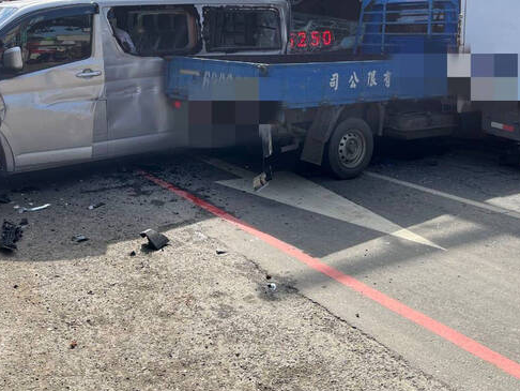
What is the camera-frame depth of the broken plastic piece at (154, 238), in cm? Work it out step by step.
Edges: (141, 245), (169, 245)
Real span across the line of sight ≈ 21.2 cm
Span in the image = 169 - 141 = 28 px
Focal length ≈ 670 px
Distance = focal length * real span / span in the image = 670 * 21.2 / 28 = 507.3 cm
